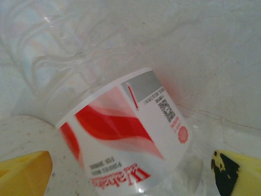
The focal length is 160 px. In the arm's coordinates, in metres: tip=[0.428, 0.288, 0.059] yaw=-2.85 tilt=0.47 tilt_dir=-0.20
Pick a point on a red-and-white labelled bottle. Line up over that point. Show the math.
Red-and-white labelled bottle: pixel (126, 138)
Spot straight below the gripper: (131, 159)
Offset right in the image ≈ 0.006 m, ignoring height (the point only appears left of the landing spot because of the viewpoint)
Offset up in the image ≈ 0.023 m
Image right, in the arm's axes = (cos(yaw), sin(yaw)) = (cos(-2.85), sin(-2.85)) = (-0.958, -0.287)
Image up, in the arm's axes = (-sin(yaw), cos(yaw)) = (0.287, -0.958)
Move = offset right × image right + offset up × image up = 0.006 × (-0.958, -0.287) + 0.023 × (0.287, -0.958) = (0.001, -0.024) m
Target = tip + move = (0.428, 0.288) + (0.001, -0.024) = (0.429, 0.264) m
Distance to move = √(0.001² + (-0.024)²) = 0.024 m
Lined up before moving (within 0.02 m)? 0.024 ≥ 0.02, so no
